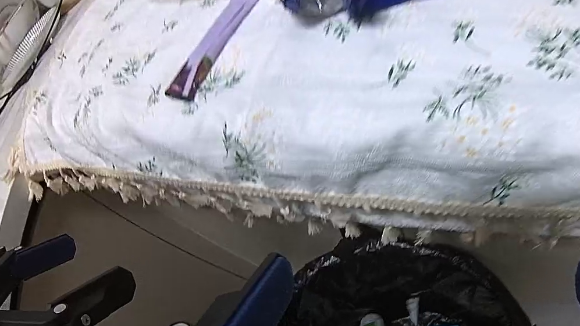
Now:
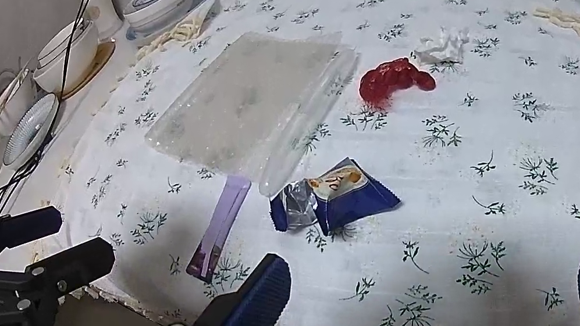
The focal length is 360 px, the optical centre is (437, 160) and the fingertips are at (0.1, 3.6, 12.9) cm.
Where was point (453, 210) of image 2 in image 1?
out of view
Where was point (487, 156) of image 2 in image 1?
out of view
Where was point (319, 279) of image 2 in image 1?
[337, 69]
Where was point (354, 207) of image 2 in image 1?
out of view
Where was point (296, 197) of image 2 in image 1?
out of view
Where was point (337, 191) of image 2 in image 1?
out of view
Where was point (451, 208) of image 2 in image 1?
out of view
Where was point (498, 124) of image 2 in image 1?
out of view
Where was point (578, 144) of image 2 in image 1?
out of view
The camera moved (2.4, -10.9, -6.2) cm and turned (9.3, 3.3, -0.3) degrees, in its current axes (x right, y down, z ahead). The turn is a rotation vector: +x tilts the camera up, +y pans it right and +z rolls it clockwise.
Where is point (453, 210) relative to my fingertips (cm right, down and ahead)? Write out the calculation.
Match in image 1: out of view, so can't triangulate
Depth by eye ≈ 29.0 cm
Right of the camera = (x - centre x) * depth / focal length = (453 - 437) * 29.0 / 360 = 1.3 cm
Down from the camera = (y - centre y) * depth / focal length = (210 - 160) * 29.0 / 360 = 4.0 cm
From the fingertips = (right, down, depth) - fingertips = (1.3, 4.0, 29.0) - (0.1, 3.6, 12.9) = (1.2, 0.4, 16.1) cm
Is that point where the fingertips would close? no
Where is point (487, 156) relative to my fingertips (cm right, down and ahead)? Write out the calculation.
Match in image 1: out of view, so can't triangulate
Depth by eye ≈ 32.4 cm
Right of the camera = (x - centre x) * depth / focal length = (487 - 437) * 32.4 / 360 = 4.5 cm
Down from the camera = (y - centre y) * depth / focal length = (156 - 160) * 32.4 / 360 = -0.4 cm
From the fingertips = (right, down, depth) - fingertips = (4.5, -0.4, 32.4) - (0.1, 3.6, 12.9) = (4.4, -4.0, 19.5) cm
Is that point where the fingertips would close? no
